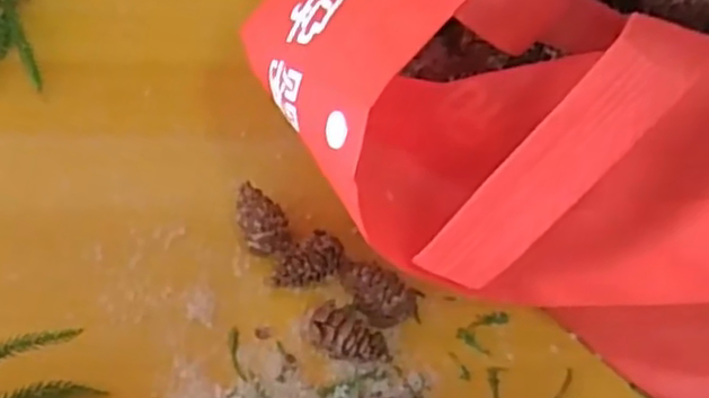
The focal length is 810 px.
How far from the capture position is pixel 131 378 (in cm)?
34.7

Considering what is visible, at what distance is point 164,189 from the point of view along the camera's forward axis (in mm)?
390

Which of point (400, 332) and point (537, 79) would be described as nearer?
point (537, 79)

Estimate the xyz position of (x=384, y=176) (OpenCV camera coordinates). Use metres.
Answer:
(0.010, -0.008, 0.294)

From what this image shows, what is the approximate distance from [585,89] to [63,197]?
0.256 metres

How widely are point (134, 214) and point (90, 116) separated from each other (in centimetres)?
6.3

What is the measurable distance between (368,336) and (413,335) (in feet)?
0.096

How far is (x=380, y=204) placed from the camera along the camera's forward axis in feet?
0.951

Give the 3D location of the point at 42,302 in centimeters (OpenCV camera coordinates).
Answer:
(-14.4, 4.8, 35.8)

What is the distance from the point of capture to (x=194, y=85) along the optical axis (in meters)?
0.423

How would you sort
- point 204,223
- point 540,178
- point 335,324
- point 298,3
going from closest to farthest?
1. point 540,178
2. point 298,3
3. point 335,324
4. point 204,223

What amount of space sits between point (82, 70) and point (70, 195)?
0.077m

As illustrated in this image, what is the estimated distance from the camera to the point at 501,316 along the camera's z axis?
0.376m

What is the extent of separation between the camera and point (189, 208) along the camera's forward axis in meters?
0.386

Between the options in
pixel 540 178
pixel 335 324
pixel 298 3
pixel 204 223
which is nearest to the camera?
pixel 540 178

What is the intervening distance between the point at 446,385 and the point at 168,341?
125mm

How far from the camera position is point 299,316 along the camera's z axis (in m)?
0.366

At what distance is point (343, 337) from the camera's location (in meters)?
0.345

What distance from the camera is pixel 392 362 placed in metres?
0.362

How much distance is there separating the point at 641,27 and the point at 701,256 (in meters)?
0.084

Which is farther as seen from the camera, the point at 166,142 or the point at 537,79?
the point at 166,142

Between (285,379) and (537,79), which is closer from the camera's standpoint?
(537,79)

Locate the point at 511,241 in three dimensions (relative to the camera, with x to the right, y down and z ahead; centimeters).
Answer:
(4.7, 1.3, 25.5)
